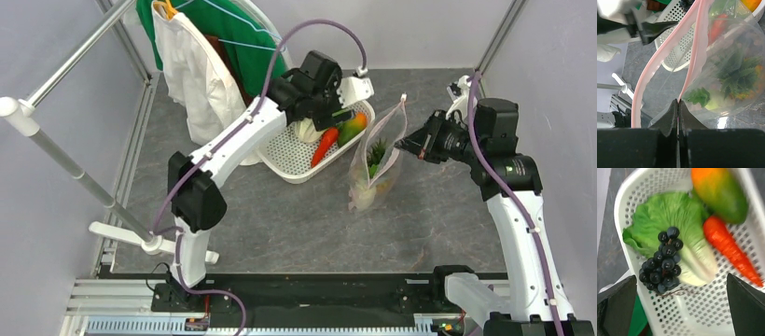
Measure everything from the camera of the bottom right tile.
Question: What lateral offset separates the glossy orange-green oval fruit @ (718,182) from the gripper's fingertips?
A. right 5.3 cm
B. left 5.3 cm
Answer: A

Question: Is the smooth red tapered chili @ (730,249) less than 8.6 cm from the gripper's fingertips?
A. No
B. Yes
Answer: A

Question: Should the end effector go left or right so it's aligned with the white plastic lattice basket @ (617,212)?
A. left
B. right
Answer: A

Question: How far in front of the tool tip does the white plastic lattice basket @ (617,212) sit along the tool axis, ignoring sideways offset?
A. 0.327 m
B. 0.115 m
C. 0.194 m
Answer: C

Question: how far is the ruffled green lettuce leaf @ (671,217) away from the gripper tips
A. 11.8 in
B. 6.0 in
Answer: B

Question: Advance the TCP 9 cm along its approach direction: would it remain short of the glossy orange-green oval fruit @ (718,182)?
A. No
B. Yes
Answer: B

